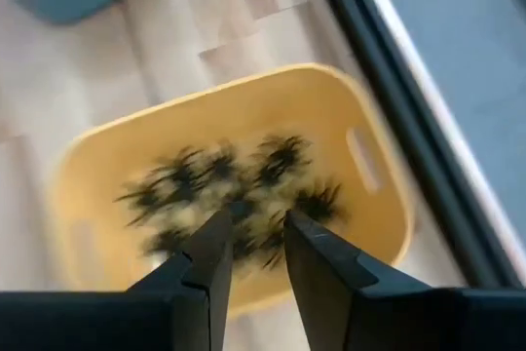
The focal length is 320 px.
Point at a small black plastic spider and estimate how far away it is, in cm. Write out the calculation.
Location: (166, 243)
Edge pixels: (156, 253), (181, 228)
Size in pixels = sqrt((181 - 156)**2 + (253 - 228)**2) = 35 px
Real size ~ 2.1 cm
Depth = focal length * real size / size in pixels = 320 * 2.1 / 35 = 19.2 cm
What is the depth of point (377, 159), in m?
0.150
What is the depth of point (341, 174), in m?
0.182
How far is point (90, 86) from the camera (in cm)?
21.8
